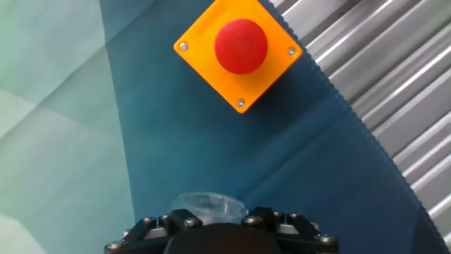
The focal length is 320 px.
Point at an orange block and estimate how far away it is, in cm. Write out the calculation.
Pixel: (242, 73)
Opposite edges: (204, 13), (274, 82)
Apparent size = sqrt((274 - 204)^2 + (82 - 13)^2) = 98 px
Real size ≈ 7.8 cm
Distance from the camera = focal length * real size / apparent size = 320 * 7.8 / 98 = 25.5 cm
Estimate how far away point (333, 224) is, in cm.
34.9
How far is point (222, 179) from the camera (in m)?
0.335
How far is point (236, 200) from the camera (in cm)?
33.9
